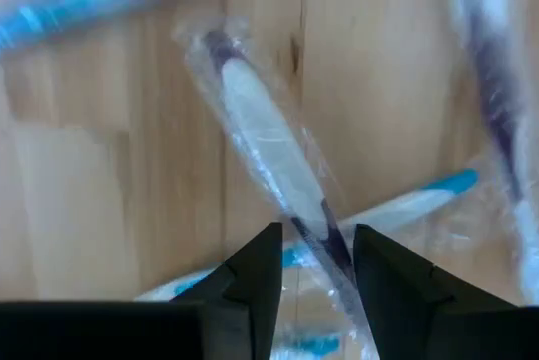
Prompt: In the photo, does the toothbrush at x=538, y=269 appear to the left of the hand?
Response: no

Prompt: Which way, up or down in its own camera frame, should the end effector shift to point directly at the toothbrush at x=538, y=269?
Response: down

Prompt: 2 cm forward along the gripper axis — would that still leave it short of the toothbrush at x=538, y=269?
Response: no

